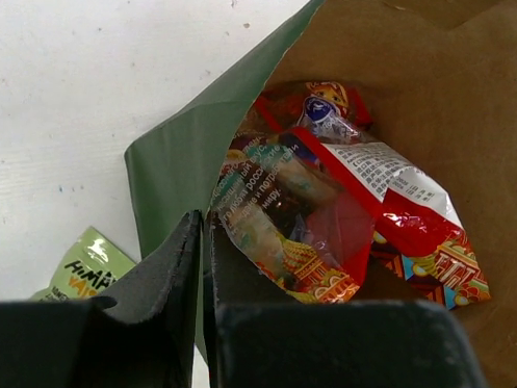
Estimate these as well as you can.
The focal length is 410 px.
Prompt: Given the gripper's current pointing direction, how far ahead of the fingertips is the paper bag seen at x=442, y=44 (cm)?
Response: 12.1 cm

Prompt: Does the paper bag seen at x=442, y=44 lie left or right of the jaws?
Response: Right

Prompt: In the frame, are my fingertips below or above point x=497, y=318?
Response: Above

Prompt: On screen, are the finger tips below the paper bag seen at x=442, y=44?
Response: Yes

